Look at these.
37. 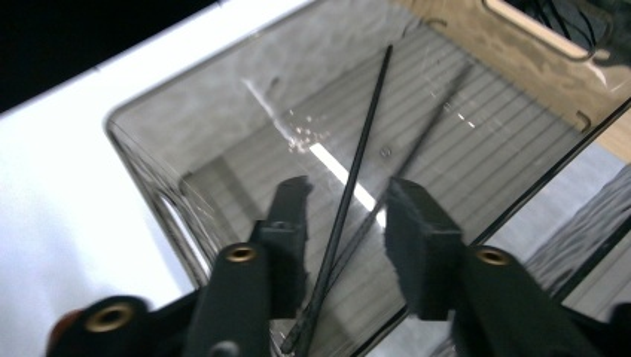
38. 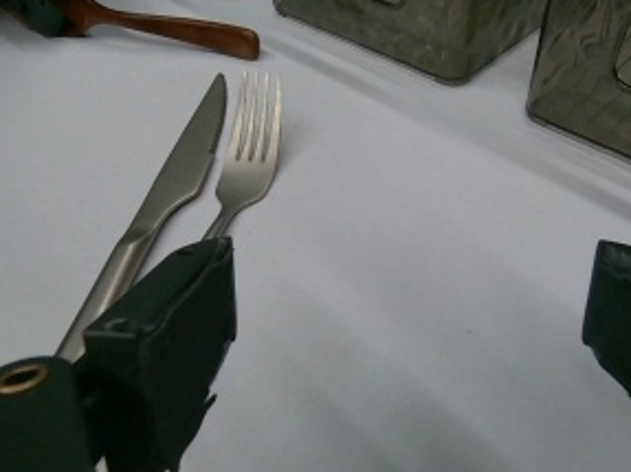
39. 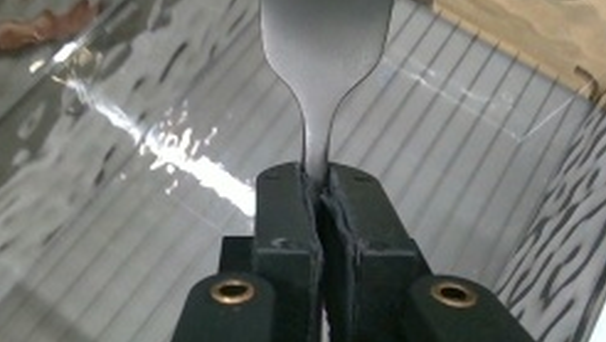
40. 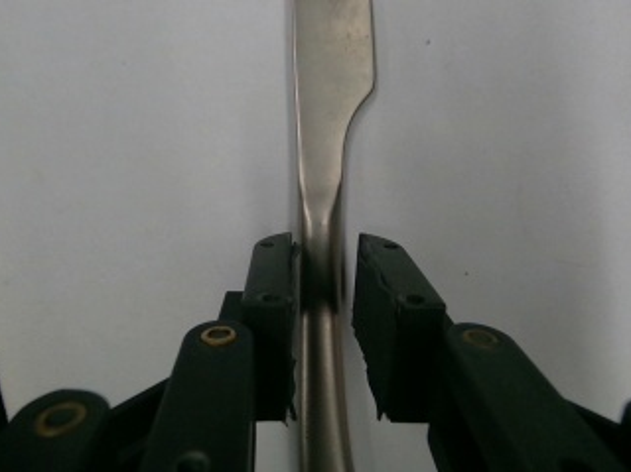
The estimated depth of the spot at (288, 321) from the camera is 7.3 centimeters.
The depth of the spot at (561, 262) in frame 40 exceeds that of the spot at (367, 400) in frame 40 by 2.4 centimeters.
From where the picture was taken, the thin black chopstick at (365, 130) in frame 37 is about 23.2 centimeters away.
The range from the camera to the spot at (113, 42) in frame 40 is 10.6 centimeters.
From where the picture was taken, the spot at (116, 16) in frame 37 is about 34.7 centimeters away.
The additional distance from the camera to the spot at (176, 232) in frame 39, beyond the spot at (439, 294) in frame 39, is 13.4 centimeters.
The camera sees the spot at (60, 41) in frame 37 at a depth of 33.4 centimeters.
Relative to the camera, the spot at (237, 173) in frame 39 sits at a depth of 21.7 centimeters.
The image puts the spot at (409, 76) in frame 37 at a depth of 25.1 centimeters.
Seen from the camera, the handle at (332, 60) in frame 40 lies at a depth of 11.2 centimeters.
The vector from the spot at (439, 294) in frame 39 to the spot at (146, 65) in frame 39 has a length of 14.8 centimeters.
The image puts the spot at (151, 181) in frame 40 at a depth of 10.9 centimeters.
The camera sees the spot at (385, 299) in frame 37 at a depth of 18.3 centimeters.
